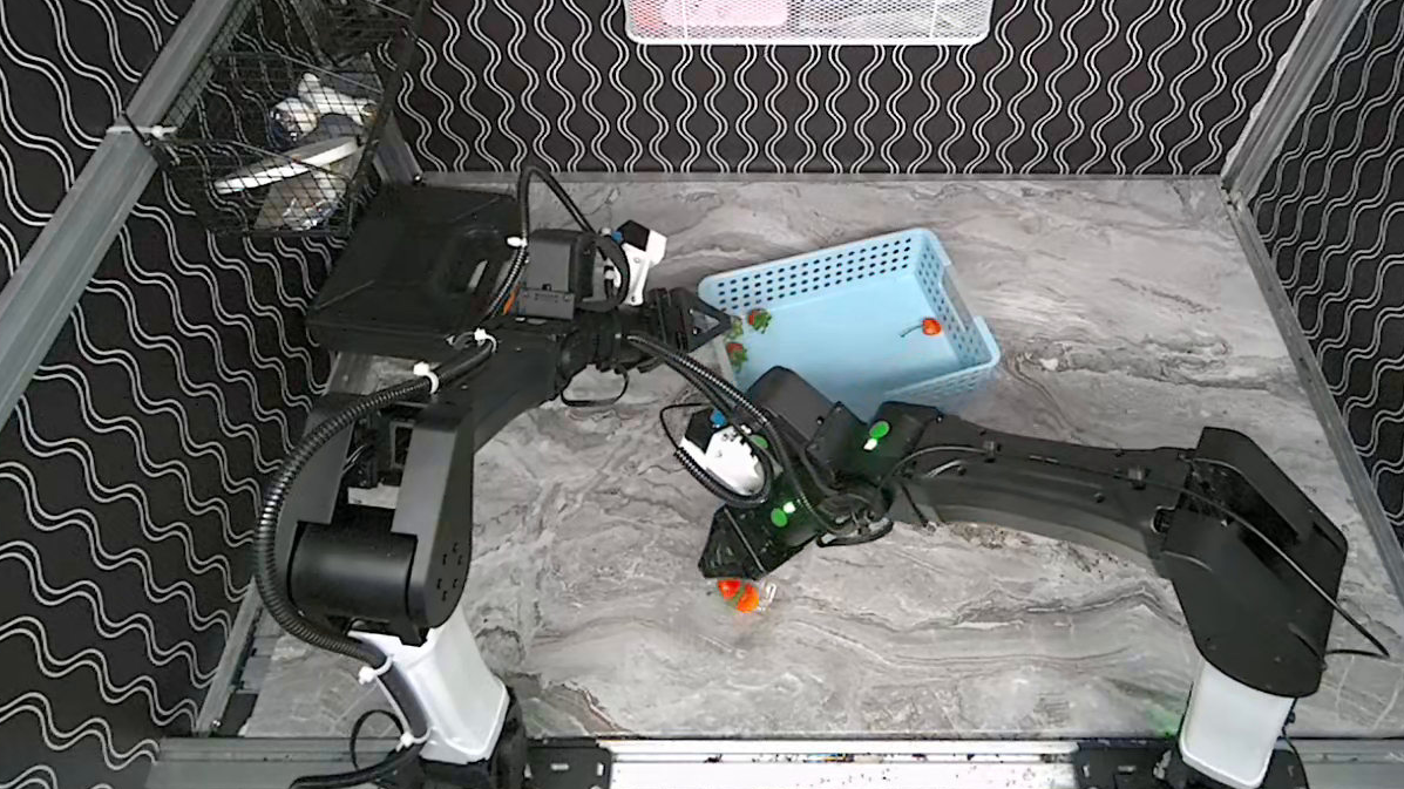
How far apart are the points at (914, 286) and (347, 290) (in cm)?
68.0
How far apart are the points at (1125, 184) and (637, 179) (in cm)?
68.7
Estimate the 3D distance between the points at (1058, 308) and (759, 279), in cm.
37.9
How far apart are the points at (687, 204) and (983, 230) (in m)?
0.401
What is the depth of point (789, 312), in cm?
106.8
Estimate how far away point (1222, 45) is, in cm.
110.8
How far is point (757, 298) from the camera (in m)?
1.061
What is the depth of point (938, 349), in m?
1.047
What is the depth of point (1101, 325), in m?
1.077
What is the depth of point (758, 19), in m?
0.904
